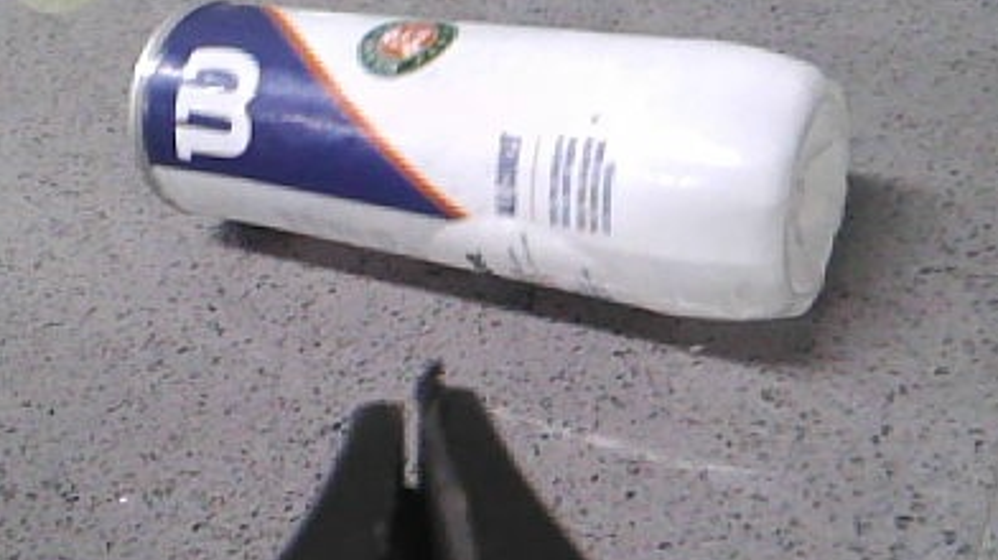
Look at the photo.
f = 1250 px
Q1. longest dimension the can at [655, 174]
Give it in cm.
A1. 21.0 cm.

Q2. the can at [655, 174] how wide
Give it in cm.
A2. 6.8 cm.

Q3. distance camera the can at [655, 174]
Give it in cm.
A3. 30.3 cm.

